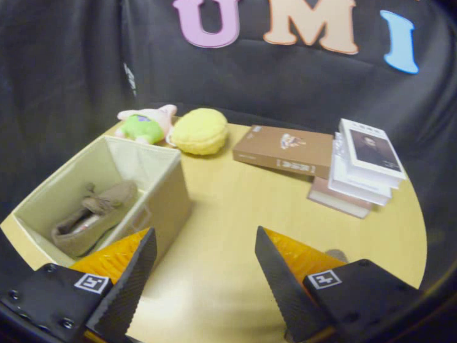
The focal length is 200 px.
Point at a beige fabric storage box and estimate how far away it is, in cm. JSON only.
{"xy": [117, 159], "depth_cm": 42.2}
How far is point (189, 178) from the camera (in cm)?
52.4
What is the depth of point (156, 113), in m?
0.646
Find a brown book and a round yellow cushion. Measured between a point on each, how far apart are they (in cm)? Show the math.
Brown book: at (280, 148), depth ≈ 51.8 cm
Round yellow cushion: at (199, 136), depth ≈ 54.3 cm
Gap across the image ≈ 22.3 cm
Depth gap = 54.3 - 51.8 = 2.5 cm
Distance = sqrt(gap across the image^2 + depth gap^2) = sqrt(22.3^2 + 2.5^2) = 22.4 cm
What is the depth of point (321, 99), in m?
0.695
